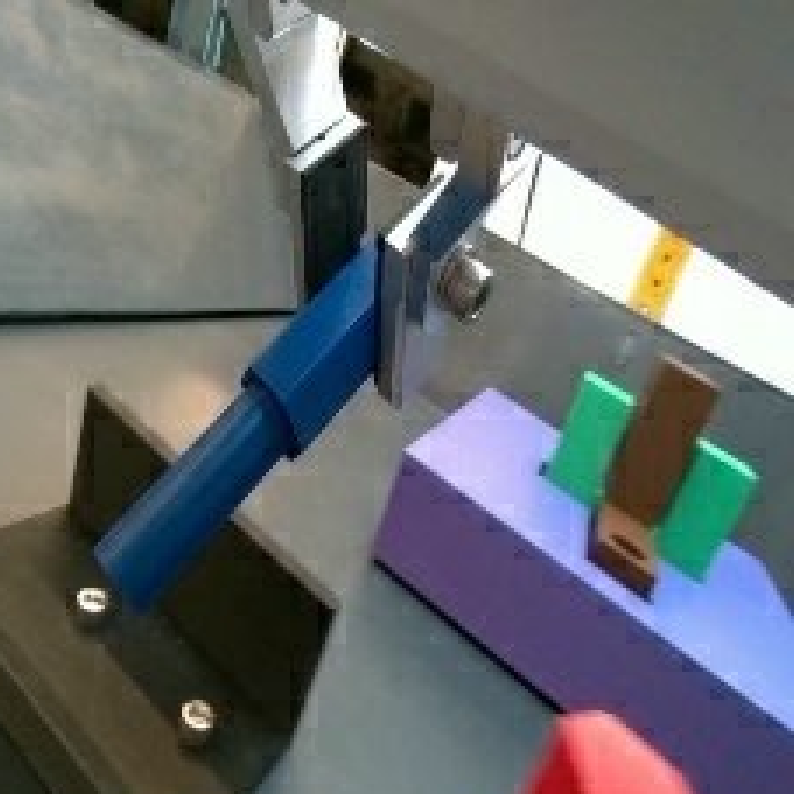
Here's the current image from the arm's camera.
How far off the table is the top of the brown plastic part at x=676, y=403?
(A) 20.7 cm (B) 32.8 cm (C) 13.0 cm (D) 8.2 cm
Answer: C
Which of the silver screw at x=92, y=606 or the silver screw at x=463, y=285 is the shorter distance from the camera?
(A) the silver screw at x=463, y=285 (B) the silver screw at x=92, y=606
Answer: A
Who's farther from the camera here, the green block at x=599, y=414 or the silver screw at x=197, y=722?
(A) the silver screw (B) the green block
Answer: B
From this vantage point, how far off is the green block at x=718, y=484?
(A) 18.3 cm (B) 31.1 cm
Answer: B
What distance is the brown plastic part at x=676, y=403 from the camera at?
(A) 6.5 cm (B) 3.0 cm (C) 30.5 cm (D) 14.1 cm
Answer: C
